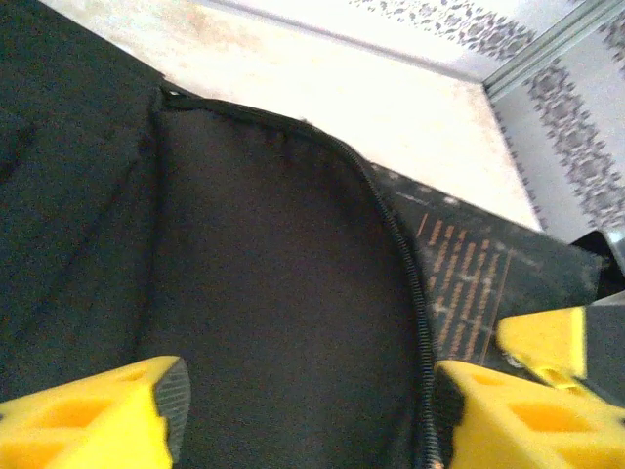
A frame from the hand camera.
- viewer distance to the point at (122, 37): 373 millimeters.
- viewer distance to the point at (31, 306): 167 millimeters.
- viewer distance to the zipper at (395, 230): 202 millimeters.
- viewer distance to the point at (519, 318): 201 millimeters.
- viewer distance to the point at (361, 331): 186 millimeters.
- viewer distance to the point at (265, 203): 225 millimeters.
